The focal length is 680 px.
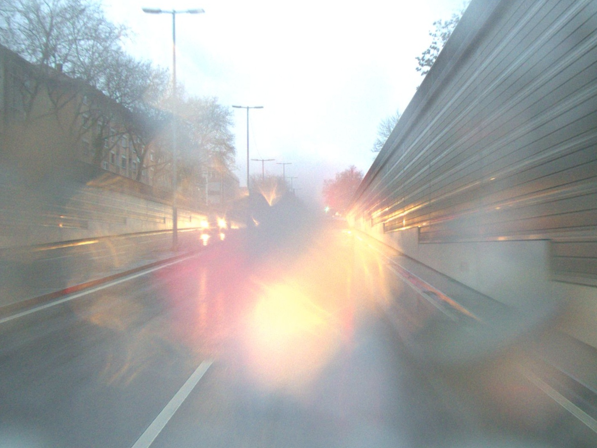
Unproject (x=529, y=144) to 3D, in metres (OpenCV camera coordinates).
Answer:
(3.37, -1.10, 9.79)

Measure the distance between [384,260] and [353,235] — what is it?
4.70ft

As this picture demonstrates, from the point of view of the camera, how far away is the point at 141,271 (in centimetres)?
1782

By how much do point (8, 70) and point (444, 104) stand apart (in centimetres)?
5434

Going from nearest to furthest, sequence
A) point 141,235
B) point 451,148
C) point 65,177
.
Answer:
1. point 451,148
2. point 65,177
3. point 141,235

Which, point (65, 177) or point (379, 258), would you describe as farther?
point (65, 177)

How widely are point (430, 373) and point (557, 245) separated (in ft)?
9.50

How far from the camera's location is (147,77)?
59391mm

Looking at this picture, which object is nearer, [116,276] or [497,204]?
[497,204]

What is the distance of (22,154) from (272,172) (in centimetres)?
3548

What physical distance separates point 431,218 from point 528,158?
8.88m

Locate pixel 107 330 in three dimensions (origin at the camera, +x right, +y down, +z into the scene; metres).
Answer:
(-2.53, 1.35, 9.28)

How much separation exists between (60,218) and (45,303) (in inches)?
1039

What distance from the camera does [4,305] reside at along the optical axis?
11085mm

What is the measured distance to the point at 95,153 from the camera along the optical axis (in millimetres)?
69055

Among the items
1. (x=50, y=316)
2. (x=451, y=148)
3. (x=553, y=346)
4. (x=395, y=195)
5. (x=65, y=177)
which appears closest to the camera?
(x=553, y=346)

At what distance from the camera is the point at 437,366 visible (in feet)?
23.6

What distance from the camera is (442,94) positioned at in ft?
54.9

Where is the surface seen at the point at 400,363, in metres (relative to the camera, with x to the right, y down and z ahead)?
(1.10, 1.43, 7.34)

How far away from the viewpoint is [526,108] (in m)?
9.84

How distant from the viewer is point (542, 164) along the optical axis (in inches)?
360

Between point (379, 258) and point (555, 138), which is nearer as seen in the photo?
point (555, 138)

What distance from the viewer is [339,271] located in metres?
24.4
